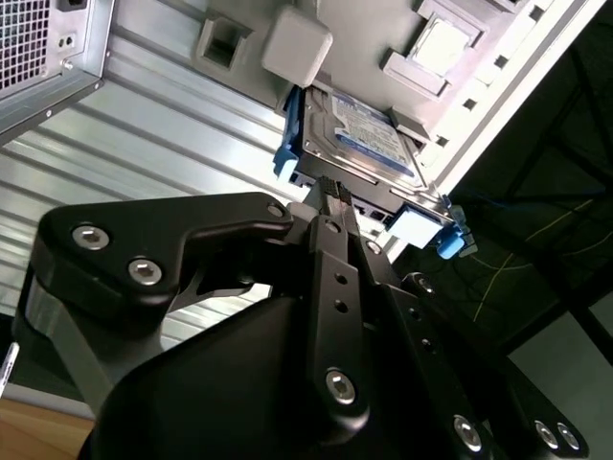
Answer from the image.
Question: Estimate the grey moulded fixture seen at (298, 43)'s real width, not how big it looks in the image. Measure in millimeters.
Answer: 28

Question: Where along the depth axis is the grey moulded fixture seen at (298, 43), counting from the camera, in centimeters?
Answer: 17.7

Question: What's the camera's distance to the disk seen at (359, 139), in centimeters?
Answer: 24.5

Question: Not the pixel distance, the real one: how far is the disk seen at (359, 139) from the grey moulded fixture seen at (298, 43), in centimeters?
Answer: 8.4

